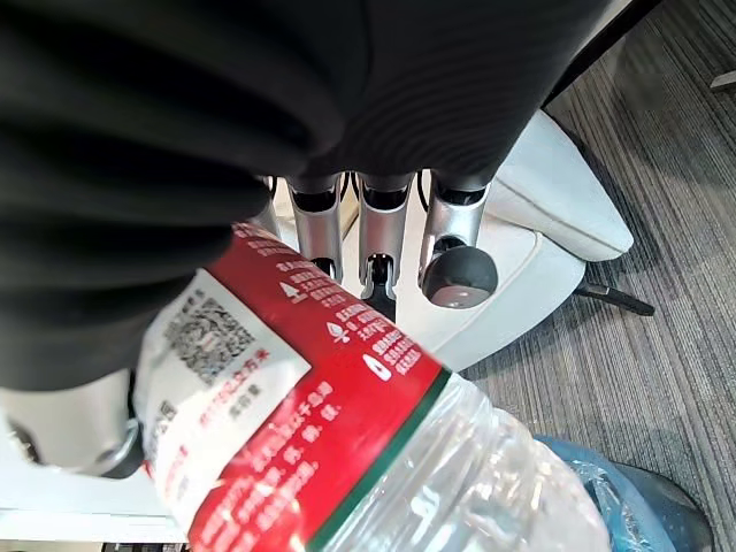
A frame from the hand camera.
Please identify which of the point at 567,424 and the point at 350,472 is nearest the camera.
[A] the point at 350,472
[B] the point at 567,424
A
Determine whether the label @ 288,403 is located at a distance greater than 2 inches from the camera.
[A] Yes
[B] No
A
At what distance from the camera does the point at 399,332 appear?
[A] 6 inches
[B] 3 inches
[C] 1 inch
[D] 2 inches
B
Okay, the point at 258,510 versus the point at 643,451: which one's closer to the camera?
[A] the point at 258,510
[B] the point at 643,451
A
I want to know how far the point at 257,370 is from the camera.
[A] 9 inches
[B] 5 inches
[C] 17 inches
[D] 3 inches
D
